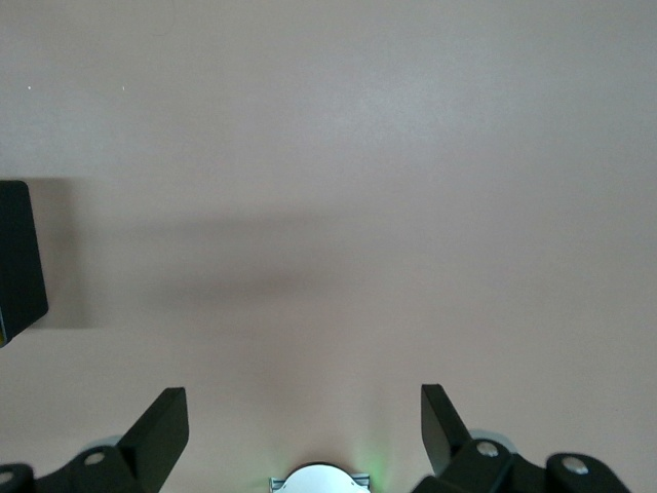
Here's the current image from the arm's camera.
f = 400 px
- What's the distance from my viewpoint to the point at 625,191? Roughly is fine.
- The distance from the camera to the point at 625,191 is 61 centimeters.
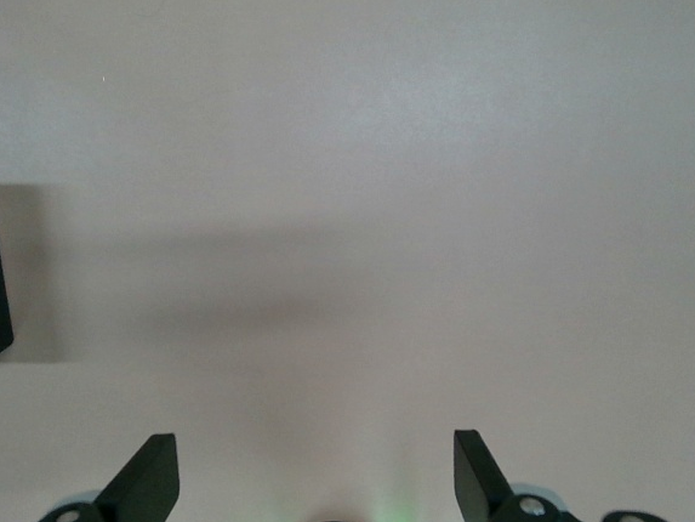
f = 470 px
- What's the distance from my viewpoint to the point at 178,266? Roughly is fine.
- The distance from the camera to the point at 178,266 is 64 centimeters.
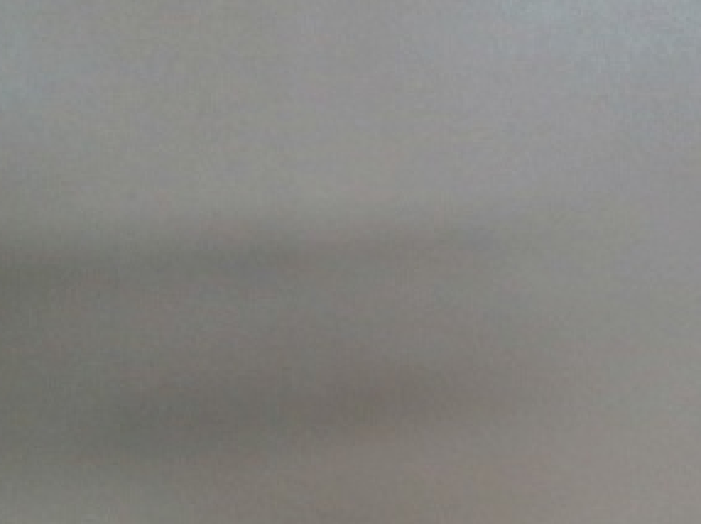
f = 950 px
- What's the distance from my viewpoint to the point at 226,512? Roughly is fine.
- The distance from the camera to the point at 226,512 is 69 centimeters.
